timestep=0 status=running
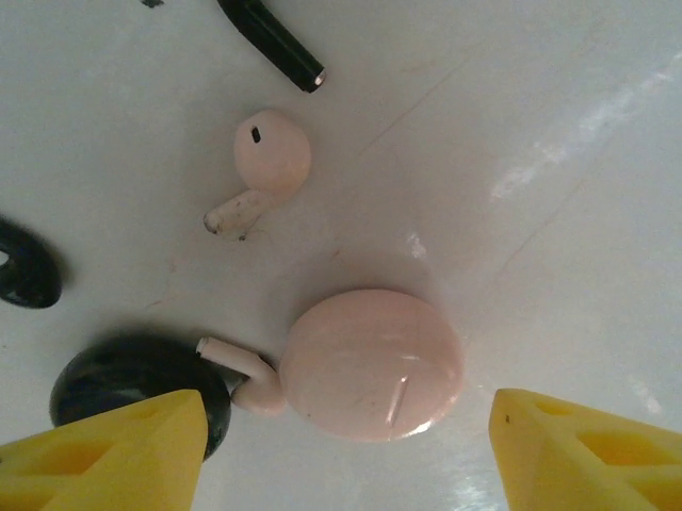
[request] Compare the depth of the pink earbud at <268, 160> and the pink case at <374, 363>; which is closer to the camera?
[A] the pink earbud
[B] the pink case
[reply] A
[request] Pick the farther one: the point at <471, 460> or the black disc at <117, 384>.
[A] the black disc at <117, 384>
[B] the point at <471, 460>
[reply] B
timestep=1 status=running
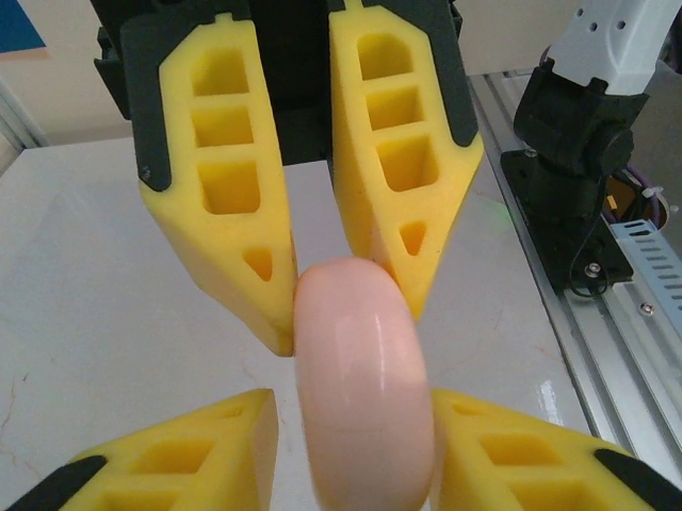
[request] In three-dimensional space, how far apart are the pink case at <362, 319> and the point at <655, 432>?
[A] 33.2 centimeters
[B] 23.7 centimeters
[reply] A
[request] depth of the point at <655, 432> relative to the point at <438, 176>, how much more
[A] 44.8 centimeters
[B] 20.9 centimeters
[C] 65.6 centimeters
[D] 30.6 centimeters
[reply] B
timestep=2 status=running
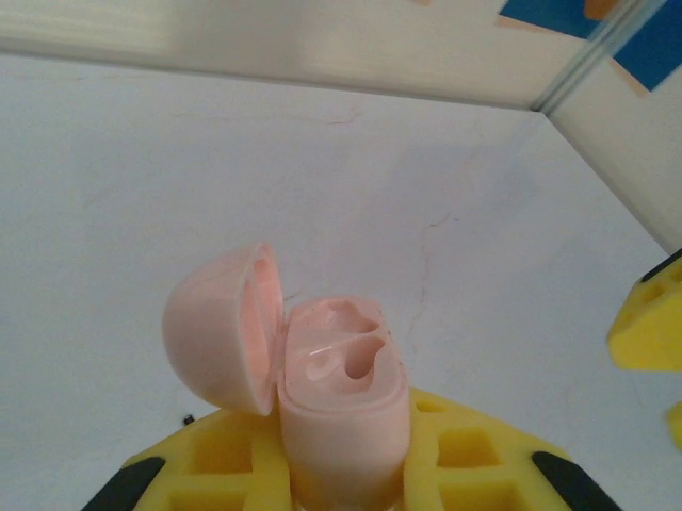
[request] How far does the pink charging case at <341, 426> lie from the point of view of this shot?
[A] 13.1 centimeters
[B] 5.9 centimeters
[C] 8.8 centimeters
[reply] B
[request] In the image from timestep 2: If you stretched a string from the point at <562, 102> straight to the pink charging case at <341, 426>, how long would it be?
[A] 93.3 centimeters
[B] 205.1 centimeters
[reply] A
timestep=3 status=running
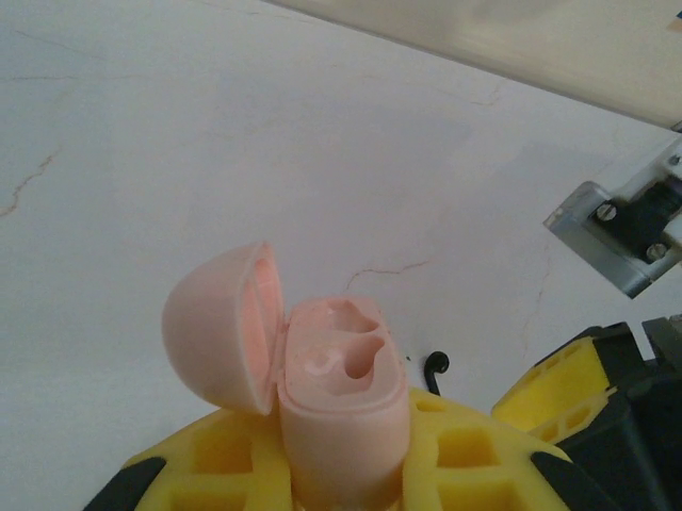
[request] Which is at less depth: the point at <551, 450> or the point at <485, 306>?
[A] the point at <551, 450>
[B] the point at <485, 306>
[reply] A
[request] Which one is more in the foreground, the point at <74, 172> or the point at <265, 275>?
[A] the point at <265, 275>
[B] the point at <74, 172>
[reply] A
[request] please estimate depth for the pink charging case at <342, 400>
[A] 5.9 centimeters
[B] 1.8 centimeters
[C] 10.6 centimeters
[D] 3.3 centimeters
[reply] A
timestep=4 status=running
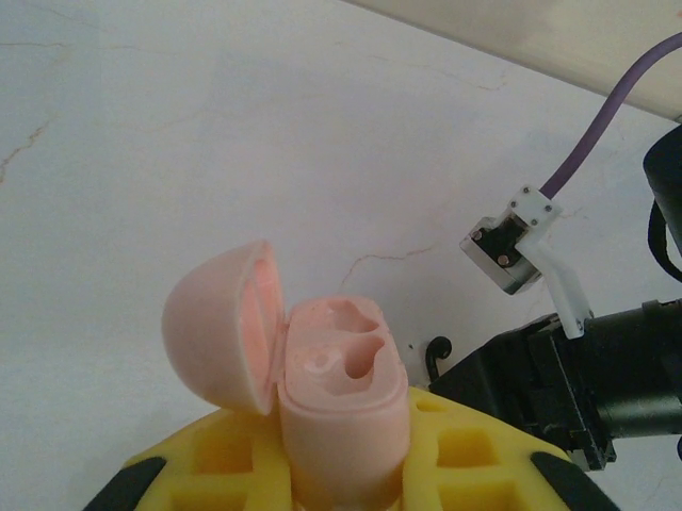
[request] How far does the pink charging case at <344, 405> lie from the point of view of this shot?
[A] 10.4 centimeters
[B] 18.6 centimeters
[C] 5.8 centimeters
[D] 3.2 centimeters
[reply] C
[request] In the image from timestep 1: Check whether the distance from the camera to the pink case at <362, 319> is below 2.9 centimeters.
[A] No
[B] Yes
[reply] A
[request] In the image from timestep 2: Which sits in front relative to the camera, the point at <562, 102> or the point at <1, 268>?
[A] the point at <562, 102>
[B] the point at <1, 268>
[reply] B
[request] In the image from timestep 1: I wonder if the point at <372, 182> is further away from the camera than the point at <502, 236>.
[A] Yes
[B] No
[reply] B
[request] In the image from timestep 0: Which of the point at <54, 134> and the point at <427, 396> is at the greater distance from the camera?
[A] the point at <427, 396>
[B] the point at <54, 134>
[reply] A
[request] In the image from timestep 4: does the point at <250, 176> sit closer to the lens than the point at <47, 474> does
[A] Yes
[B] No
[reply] B
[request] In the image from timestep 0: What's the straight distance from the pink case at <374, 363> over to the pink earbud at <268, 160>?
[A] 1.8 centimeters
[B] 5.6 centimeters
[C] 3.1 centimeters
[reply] B
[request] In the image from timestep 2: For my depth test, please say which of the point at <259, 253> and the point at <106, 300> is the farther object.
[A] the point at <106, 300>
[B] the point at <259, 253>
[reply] A
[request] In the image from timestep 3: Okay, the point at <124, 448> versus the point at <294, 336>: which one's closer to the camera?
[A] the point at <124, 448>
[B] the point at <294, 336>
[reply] B
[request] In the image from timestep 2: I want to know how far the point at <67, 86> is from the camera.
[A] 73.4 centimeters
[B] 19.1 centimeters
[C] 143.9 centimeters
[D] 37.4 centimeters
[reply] D
